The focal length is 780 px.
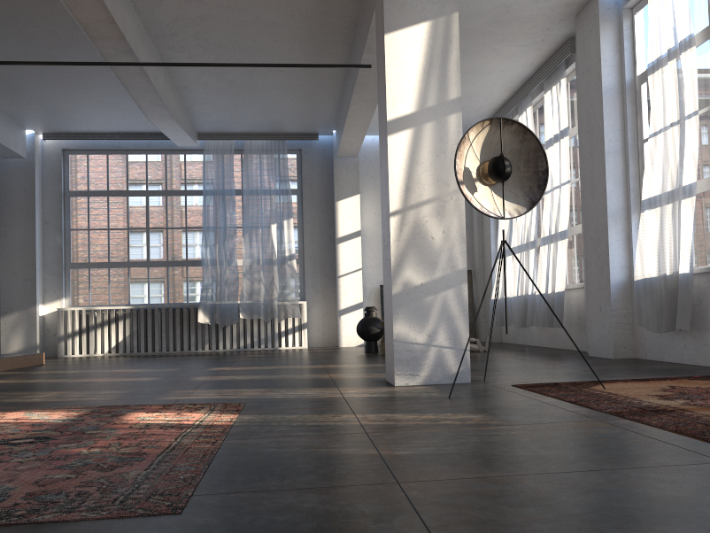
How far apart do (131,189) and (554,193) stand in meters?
7.95

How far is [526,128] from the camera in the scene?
5.56 meters

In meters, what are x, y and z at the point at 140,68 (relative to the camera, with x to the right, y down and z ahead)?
(-2.48, -2.29, 9.31)

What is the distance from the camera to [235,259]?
47.1ft

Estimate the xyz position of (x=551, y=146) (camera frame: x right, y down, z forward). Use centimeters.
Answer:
(272, -166, 1073)

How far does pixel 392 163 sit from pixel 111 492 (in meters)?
3.96

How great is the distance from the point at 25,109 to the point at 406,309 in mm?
9259

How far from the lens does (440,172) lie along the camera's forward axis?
19.7 feet

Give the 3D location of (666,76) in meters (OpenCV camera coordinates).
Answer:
(3.00, -1.84, 7.43)

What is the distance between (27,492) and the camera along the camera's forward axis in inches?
99.3

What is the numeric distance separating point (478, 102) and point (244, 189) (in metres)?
4.58

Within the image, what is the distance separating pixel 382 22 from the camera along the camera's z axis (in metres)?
6.20

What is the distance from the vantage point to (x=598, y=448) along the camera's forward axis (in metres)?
2.89

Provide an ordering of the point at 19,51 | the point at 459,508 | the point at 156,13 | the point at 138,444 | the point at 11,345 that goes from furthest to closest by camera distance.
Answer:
1. the point at 11,345
2. the point at 19,51
3. the point at 156,13
4. the point at 138,444
5. the point at 459,508

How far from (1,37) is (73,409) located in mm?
6492

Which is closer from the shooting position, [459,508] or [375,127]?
[459,508]

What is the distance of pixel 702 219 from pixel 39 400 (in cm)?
572

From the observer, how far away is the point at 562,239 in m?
10.1

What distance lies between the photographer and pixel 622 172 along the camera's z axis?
27.2ft

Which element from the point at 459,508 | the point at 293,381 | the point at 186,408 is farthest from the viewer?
the point at 293,381

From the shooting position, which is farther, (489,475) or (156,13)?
(156,13)

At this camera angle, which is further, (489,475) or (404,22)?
(404,22)

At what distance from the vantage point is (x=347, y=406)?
4.61m
